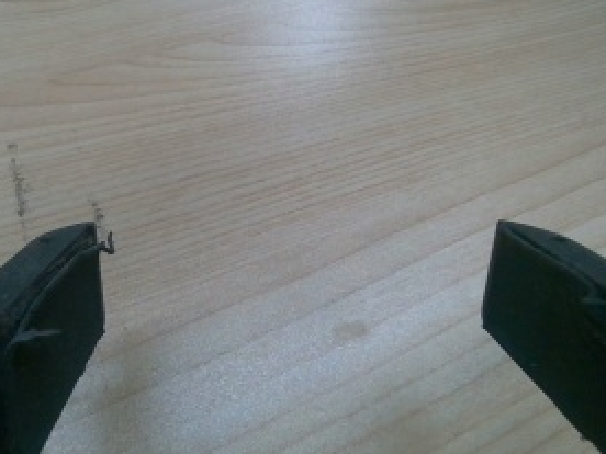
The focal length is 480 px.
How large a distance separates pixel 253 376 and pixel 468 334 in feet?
0.196

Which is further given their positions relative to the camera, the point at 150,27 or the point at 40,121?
the point at 150,27

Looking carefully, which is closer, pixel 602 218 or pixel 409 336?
pixel 409 336

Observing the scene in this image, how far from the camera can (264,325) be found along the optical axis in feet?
0.419

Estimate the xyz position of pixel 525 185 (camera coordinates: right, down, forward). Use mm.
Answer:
(73, -14, 168)

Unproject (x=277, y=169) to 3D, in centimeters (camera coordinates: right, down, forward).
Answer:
(-0.9, -1.9, 15.6)

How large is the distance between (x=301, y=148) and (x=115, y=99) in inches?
2.69

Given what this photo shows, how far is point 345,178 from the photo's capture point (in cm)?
15.8

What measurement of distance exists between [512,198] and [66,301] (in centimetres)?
14.0

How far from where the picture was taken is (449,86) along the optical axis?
0.622 ft

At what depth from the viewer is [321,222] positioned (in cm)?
14.8

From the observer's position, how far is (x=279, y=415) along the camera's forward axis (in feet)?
0.382

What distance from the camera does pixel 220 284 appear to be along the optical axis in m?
0.132

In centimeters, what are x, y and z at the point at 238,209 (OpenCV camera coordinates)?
(-2.0, -0.5, 14.6)

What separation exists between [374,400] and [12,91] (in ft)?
0.508

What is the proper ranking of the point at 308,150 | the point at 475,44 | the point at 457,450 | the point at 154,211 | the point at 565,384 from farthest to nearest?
the point at 475,44, the point at 308,150, the point at 154,211, the point at 457,450, the point at 565,384

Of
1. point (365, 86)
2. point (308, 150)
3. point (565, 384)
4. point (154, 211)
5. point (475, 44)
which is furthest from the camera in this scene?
point (475, 44)

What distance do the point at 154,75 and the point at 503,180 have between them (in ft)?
0.419

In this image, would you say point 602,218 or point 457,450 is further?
point 602,218

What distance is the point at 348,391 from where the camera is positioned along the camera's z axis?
0.401 ft

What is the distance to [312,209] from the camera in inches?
5.91

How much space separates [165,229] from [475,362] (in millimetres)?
93

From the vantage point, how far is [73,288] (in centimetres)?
7.9
